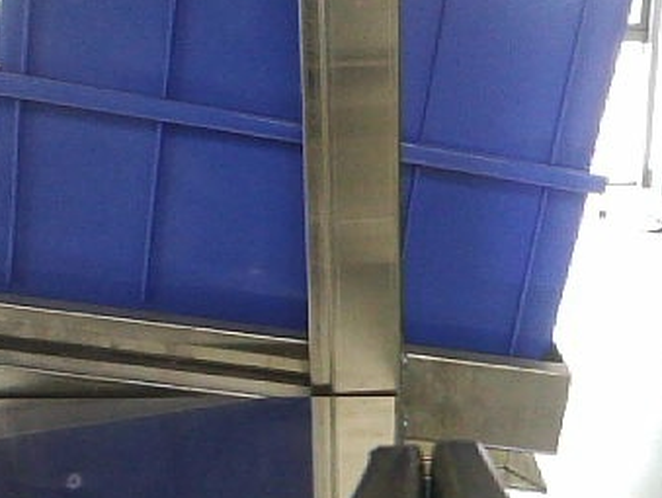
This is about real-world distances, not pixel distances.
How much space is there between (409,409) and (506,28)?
11.51 inches

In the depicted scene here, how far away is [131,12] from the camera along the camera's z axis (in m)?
0.708

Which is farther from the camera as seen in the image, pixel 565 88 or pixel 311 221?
pixel 565 88

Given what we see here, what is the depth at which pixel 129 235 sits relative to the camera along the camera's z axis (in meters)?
0.748

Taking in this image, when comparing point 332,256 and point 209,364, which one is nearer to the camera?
point 332,256

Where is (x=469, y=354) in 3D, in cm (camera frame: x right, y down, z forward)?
(10.7, 8.2, 73.6)

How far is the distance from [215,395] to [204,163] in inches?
6.80

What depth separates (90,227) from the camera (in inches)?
29.45

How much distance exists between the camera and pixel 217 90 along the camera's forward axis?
0.717 m

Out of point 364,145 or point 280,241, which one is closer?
point 364,145

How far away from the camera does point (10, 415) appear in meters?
0.656

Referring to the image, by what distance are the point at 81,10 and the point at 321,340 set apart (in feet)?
0.953

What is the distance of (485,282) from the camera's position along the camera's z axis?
74.8cm

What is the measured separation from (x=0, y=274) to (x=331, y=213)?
0.918ft

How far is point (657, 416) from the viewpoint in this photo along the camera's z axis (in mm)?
2687

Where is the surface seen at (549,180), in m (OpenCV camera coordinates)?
(0.165, -0.052, 0.716)

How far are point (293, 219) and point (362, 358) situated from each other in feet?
0.428

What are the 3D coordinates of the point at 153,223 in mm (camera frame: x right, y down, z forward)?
(-133, -19, 744)

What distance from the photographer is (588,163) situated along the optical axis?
712 millimetres

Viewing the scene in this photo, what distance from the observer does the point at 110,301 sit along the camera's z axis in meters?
0.761

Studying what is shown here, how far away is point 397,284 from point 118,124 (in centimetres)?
24.1
